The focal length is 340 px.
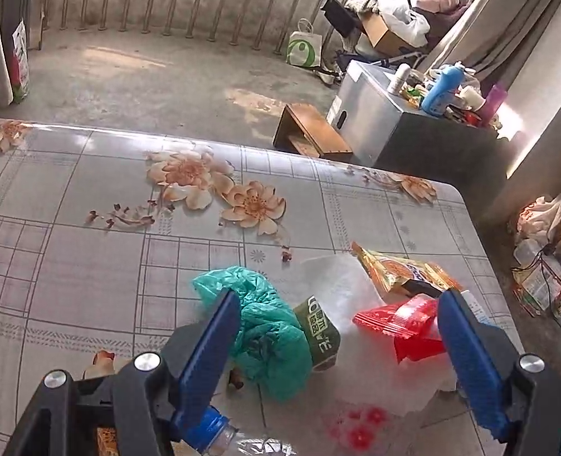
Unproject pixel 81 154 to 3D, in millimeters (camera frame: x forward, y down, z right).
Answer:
(347, -80, -236)

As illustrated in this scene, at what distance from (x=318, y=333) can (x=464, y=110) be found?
3.777ft

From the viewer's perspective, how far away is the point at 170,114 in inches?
50.96

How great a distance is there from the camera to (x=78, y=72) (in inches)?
52.68

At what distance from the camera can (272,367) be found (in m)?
0.221

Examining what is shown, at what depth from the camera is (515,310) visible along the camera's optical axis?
1.047m

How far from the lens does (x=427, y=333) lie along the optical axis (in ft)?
0.655

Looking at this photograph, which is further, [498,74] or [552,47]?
[498,74]

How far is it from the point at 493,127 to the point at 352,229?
1112 millimetres

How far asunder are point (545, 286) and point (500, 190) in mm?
456

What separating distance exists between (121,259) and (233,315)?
21.5cm

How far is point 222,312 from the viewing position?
0.105 metres

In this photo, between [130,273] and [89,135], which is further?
[89,135]

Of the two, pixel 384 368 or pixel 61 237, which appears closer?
pixel 384 368

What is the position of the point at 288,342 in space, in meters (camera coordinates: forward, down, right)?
(0.219, 0.075, 0.004)

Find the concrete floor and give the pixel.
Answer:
(157, 86)

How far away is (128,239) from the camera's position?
300 mm

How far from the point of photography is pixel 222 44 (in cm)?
192.5
